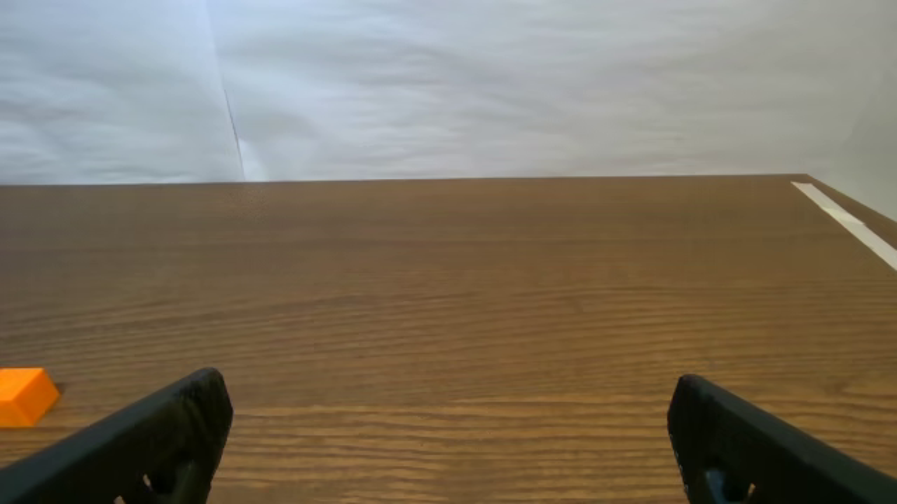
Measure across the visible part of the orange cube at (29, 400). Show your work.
Physical span ≈ 3.6 cm
Edges: (29, 368), (29, 426)
Apparent span = 426 − 368 = 58 px
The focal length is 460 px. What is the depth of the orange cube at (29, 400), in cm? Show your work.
Distance from the camera = focal length × physical span / apparent span = 460 × 3.6 / 58 = 28.6 cm
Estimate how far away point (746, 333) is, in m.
0.373
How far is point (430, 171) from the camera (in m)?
0.628
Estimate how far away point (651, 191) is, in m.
0.598
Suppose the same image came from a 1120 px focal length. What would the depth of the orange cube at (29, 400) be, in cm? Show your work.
Distance from the camera = focal length × physical span / apparent span = 1120 × 3.6 / 58 = 69.5 cm
